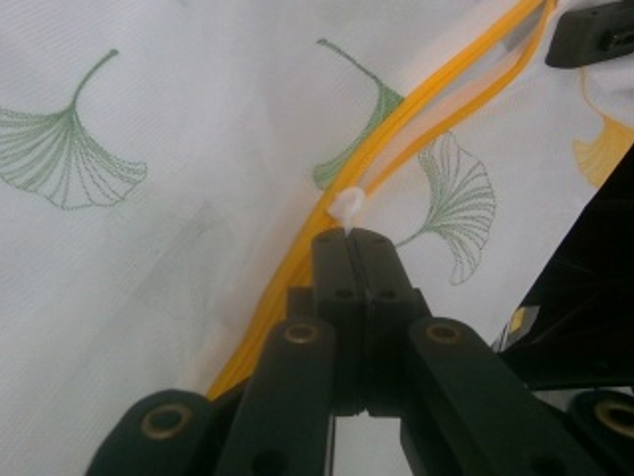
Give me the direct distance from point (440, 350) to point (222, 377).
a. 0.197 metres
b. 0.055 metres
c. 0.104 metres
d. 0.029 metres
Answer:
c
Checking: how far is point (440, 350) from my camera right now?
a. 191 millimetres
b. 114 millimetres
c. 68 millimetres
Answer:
c
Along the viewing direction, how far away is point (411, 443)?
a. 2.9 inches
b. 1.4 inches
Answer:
a
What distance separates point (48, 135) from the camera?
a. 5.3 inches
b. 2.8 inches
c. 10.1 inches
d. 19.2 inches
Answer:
a
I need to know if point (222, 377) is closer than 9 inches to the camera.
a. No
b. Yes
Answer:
b
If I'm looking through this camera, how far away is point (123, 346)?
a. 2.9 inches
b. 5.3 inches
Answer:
b
